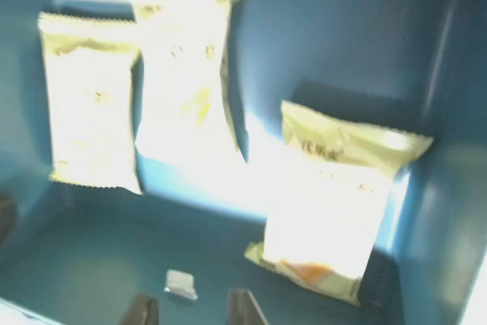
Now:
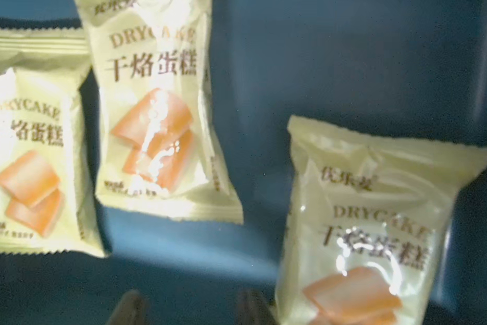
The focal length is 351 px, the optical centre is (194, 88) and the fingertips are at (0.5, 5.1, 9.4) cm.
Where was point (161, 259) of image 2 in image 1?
[181, 199]
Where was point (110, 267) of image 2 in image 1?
[144, 202]
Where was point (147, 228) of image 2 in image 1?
[172, 175]
